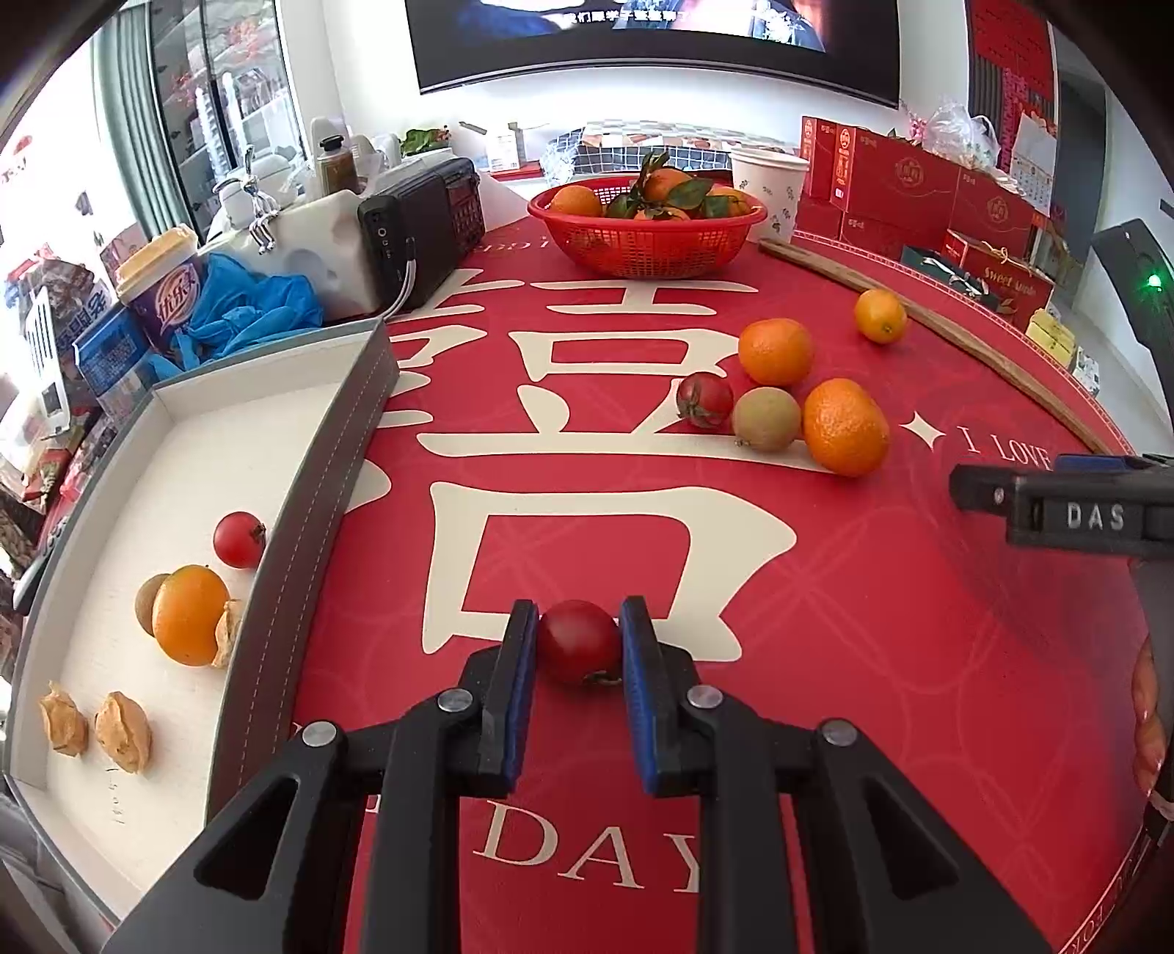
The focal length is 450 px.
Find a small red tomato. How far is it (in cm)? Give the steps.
Position in the image: (578, 643)
Edge pixels: (579, 599), (579, 685)
Size in the image = 685 - 599 = 86 px
Actual size ≈ 2.2 cm
Distance = focal length * actual size / size in the image = 450 * 2.2 / 86 = 11.5 cm
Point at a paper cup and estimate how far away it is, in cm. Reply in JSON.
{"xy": [771, 184], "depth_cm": 27.3}
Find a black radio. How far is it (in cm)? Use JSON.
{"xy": [426, 221], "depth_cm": 25.5}
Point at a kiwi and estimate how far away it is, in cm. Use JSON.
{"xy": [767, 419], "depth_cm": 15.2}
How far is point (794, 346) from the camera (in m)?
0.169
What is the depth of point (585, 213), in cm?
25.0
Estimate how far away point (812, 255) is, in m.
0.288
